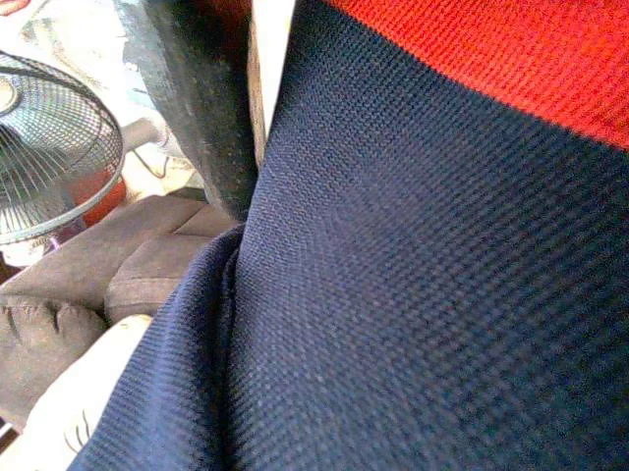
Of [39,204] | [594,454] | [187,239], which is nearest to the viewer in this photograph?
[594,454]

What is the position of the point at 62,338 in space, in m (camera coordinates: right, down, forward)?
(-0.377, 0.151, 0.584)

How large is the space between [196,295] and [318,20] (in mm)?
49

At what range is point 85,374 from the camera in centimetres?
55.7

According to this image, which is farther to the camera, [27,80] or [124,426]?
[27,80]

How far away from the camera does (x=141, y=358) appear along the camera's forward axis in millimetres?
69

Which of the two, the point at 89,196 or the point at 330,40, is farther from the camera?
the point at 89,196

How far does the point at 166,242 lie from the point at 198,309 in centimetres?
66.4

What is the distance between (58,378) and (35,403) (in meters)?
0.070

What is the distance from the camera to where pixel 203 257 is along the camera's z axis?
7.6 cm

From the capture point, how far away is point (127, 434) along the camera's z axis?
6.1 cm

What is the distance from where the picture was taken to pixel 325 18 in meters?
0.061

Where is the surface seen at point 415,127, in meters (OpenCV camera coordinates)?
(0.016, -0.017, 0.062)

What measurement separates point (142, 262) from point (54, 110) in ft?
0.848

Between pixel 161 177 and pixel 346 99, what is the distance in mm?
872

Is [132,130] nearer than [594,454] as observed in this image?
No

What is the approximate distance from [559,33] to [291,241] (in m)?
0.049

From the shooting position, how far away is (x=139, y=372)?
2.60 inches

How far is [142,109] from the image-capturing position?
80.3cm

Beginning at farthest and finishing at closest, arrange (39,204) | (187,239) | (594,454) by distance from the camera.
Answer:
(187,239) > (39,204) > (594,454)

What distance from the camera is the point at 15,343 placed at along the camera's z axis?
57.4 cm

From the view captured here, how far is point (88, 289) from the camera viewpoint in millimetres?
649

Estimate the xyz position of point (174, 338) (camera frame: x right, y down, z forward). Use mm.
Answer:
(-22, 16, 62)
